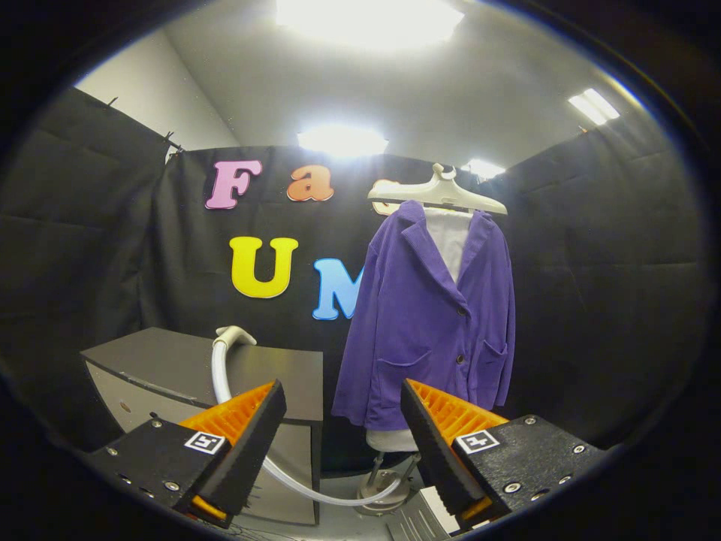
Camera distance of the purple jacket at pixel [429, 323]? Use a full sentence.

The purple jacket at pixel [429, 323] sits 0.497m from the camera.

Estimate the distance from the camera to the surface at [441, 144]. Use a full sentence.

Along the camera's viewing axis, the surface at [441, 144] is 2.715m out.

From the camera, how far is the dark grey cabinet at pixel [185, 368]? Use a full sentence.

The camera is separated from the dark grey cabinet at pixel [185, 368] by 0.346m.

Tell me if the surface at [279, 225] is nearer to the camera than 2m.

Yes

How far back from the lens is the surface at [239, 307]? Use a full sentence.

Measured from the camera, the surface at [239, 307] is 0.968m away.

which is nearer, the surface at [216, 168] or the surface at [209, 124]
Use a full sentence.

Between the surface at [216, 168] and the surface at [209, 124], the lens is nearest to the surface at [216, 168].

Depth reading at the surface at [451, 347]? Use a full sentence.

The estimated depth of the surface at [451, 347] from the camera is 0.481m.

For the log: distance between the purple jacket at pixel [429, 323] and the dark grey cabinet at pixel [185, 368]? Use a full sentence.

The distance from the purple jacket at pixel [429, 323] to the dark grey cabinet at pixel [185, 368] is 0.509m.

